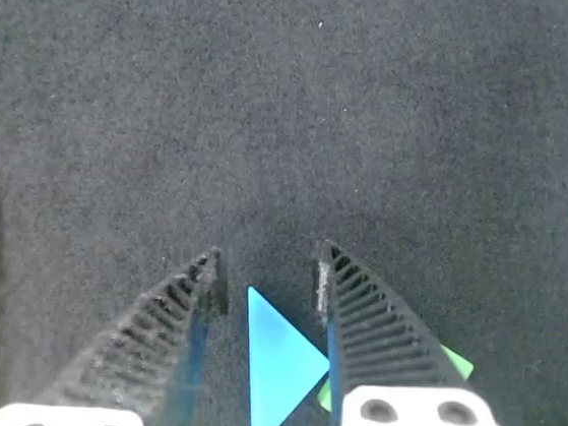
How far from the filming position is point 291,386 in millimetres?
143

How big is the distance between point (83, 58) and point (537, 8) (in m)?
0.160

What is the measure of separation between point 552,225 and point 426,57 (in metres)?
0.072

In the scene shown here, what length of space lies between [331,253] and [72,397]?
70 mm

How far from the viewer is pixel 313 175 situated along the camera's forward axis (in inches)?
6.14

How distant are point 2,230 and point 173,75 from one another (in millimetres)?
75

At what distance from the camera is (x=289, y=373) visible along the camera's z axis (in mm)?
143

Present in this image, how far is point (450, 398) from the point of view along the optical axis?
8.0 centimetres

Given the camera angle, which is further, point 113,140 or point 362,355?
point 113,140

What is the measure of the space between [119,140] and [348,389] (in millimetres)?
109

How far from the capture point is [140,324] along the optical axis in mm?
98

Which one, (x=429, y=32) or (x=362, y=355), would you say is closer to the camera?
(x=362, y=355)

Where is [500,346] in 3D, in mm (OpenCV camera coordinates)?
(71, 44, 157)

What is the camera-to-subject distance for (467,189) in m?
0.160

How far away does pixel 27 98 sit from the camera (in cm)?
15.0

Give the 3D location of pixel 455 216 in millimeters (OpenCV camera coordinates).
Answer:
(58, 1, 159)

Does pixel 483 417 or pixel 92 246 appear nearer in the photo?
pixel 483 417

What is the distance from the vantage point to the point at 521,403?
15.6 cm

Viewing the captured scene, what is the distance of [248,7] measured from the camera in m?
0.159

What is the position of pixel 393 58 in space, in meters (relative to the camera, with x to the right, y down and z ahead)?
(0.038, -0.054, 0.162)

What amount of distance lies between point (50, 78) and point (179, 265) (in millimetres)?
76
